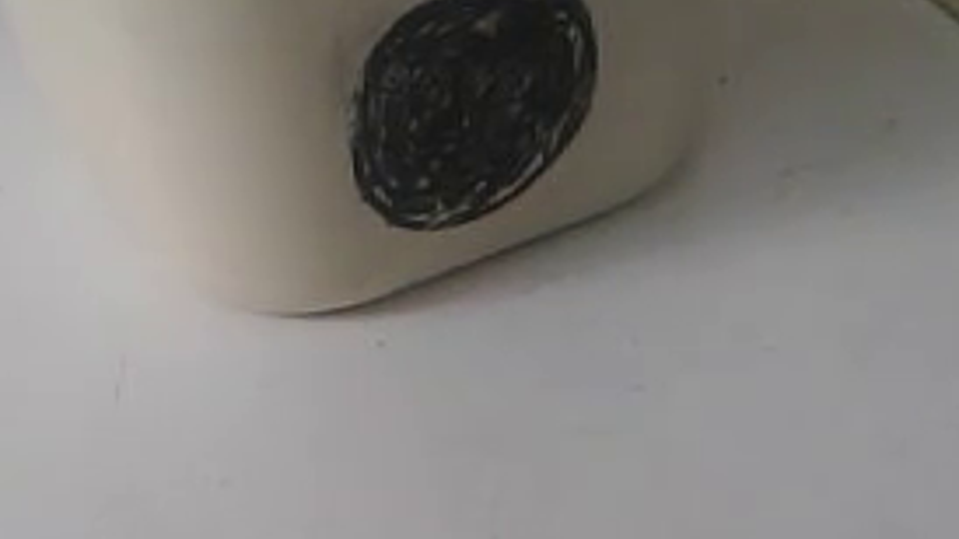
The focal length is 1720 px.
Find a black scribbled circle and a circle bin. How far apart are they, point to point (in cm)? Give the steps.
Black scribbled circle: at (474, 92), depth ≈ 43.0 cm
Circle bin: at (334, 92), depth ≈ 41.5 cm
Difference across the image ≈ 3.5 cm
Depth difference = 43.0 − 41.5 = 1.5 cm
Straight-line distance = √(difference across the image² + depth difference²) = √(3.5² + 1.5²) = 3.8 cm
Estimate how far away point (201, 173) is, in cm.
43.4
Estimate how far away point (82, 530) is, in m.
0.415
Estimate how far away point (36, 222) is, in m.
0.540
